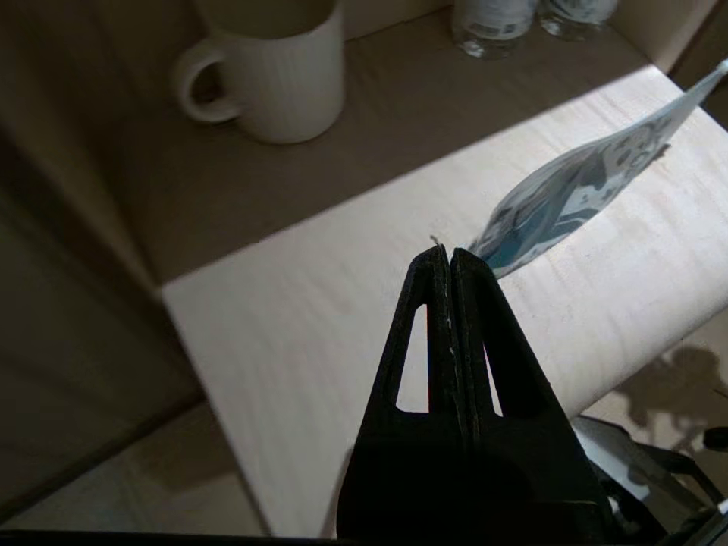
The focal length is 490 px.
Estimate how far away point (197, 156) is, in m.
0.351
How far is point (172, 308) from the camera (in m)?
0.300
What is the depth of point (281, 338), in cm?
30.2
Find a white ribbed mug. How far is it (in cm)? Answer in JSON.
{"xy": [271, 46], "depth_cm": 28.7}
